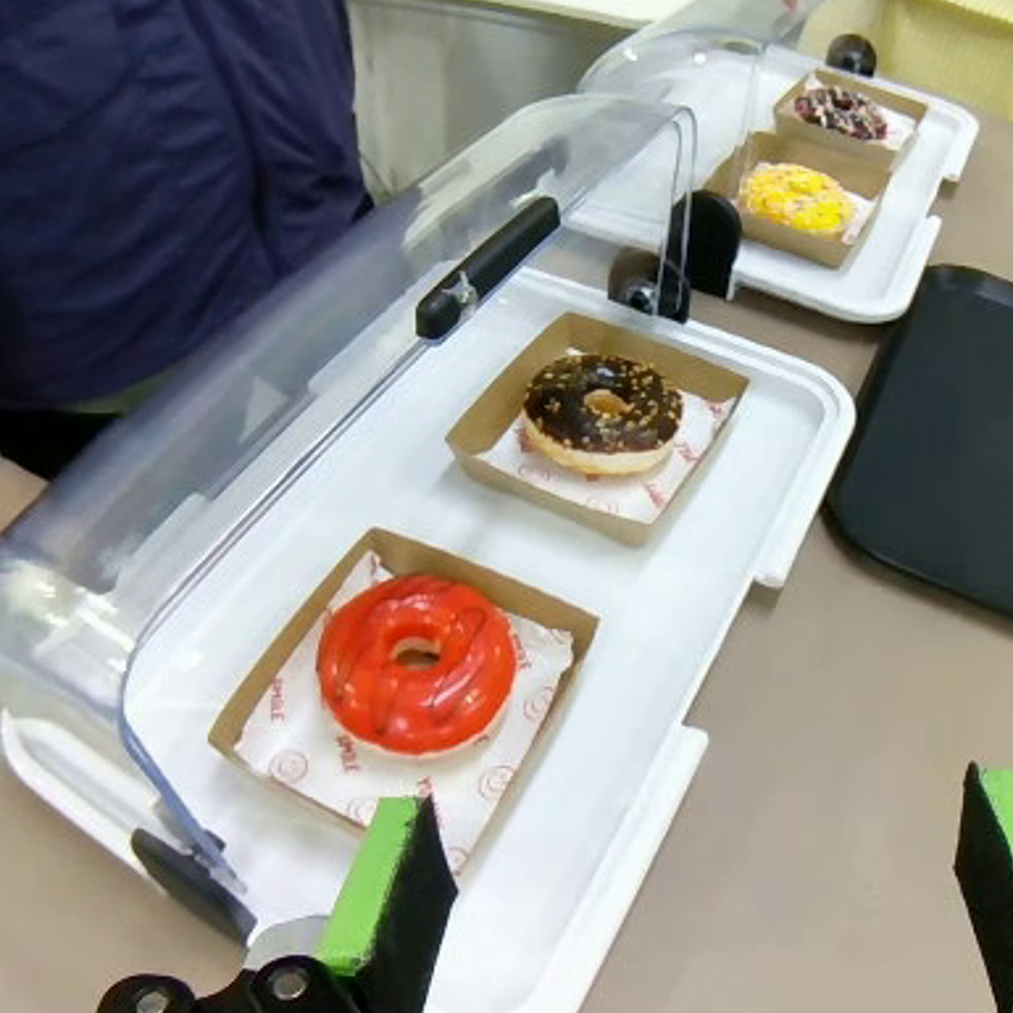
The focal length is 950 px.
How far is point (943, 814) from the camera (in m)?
0.43
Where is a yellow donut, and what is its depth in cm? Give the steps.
Position in the image: (795, 198)
Opposite edges: (745, 179), (852, 215)
Size in the image = sqrt((852 - 745)**2 + (215 - 179)**2) = 113 px
Actual size ~ 9.3 cm
Distance = focal length * actual size / size in the image = 950 * 9.3 / 113 = 78.2 cm
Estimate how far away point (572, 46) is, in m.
1.15
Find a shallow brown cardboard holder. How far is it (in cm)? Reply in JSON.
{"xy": [567, 332], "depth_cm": 60.0}
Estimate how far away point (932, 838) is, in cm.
41.9
